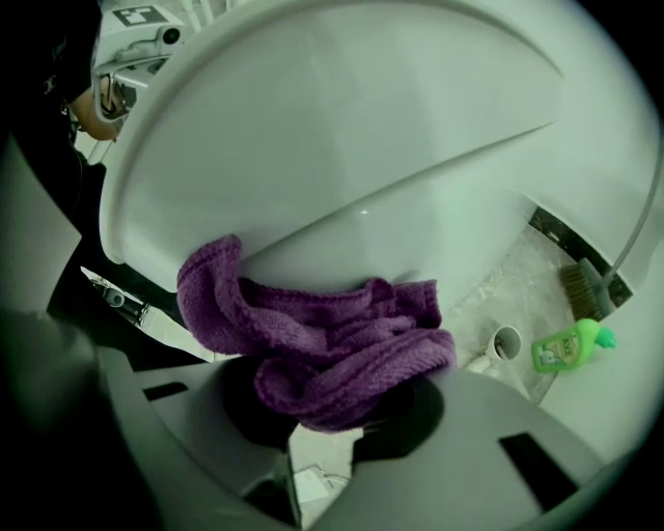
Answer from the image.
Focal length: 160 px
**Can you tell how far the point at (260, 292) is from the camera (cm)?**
Maybe 8.0 centimeters.

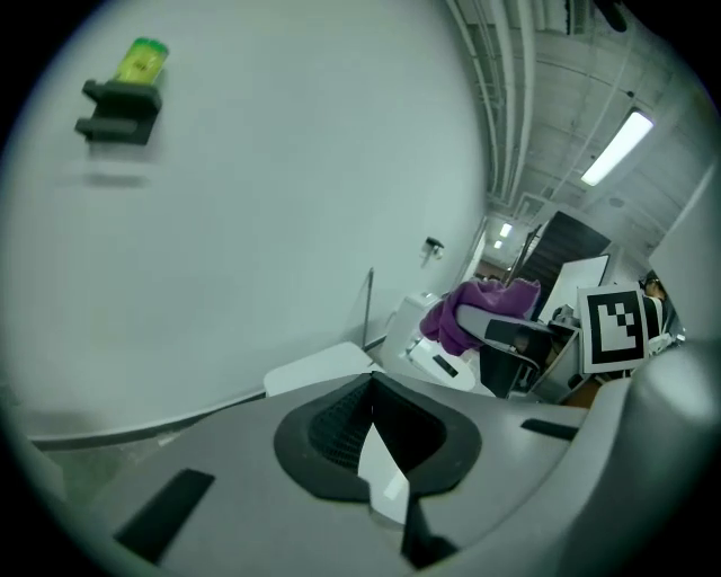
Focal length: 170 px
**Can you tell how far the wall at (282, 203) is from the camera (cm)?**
Maybe 47.2 centimeters.

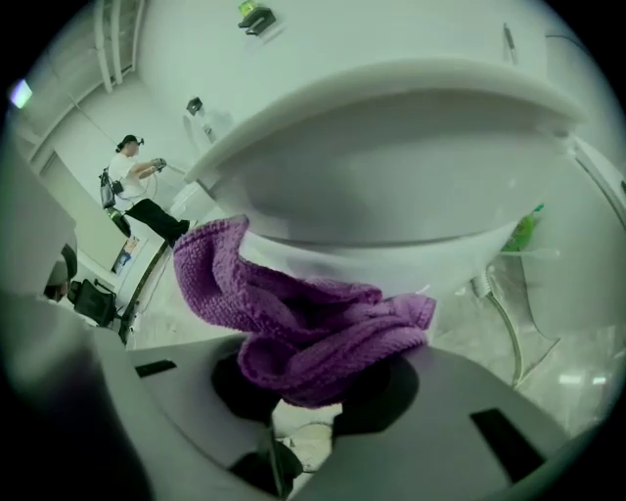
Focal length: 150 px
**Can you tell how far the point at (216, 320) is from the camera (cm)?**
Maybe 6.1 centimeters.

